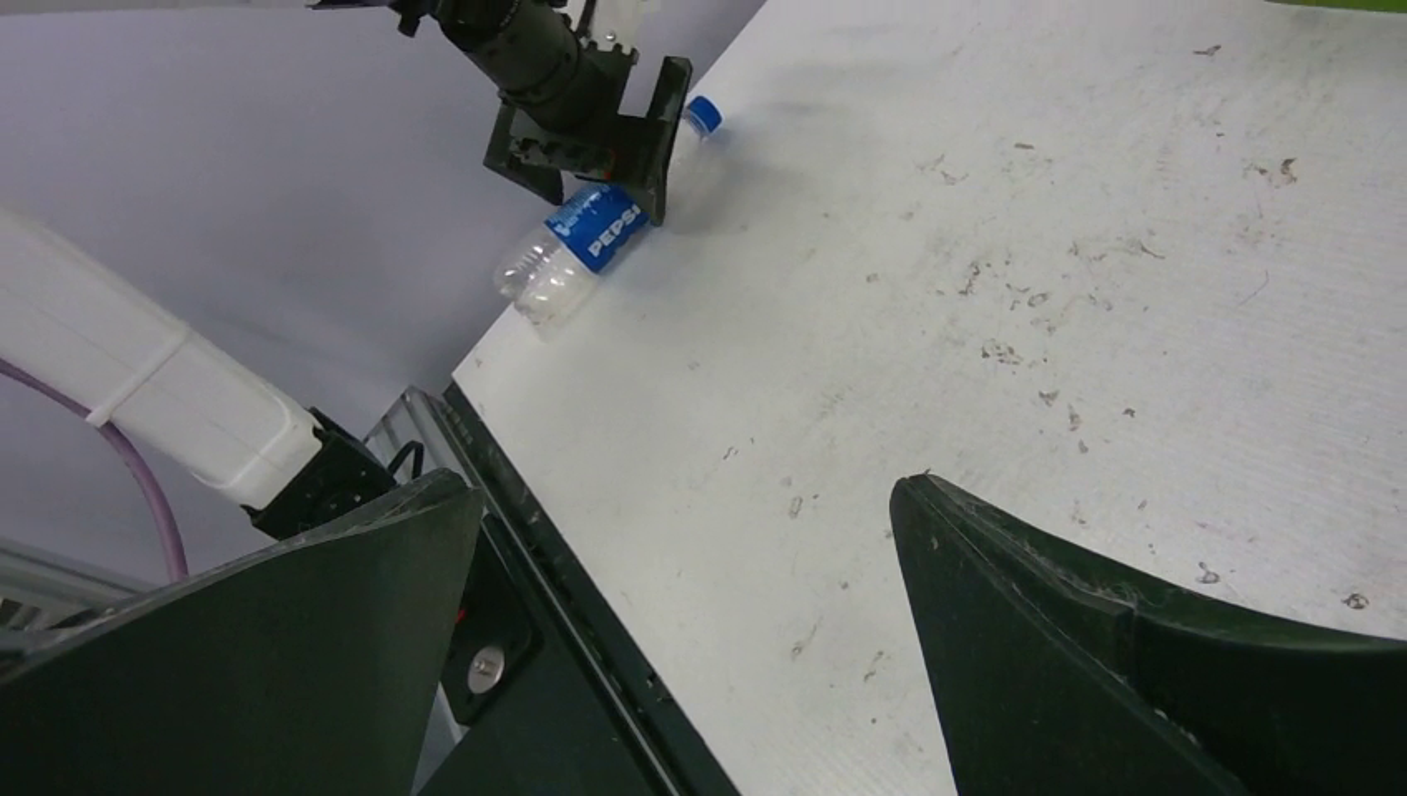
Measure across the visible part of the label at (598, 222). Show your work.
True size ≈ 5.6 cm
Edge pixels: (572, 196), (622, 245)
Size in pixels = √((622 − 572)² + (245 − 196)²) = 70 px
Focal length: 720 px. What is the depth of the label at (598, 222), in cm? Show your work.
Depth = focal length × true size ÷ size in pixels = 720 × 5.6 ÷ 70 = 57.6 cm
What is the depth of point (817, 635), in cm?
32.0
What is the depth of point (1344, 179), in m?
0.285
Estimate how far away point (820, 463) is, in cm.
37.0
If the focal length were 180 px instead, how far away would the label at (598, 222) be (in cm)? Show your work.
Depth = focal length × true size ÷ size in pixels = 180 × 5.6 ÷ 70 = 14.4 cm
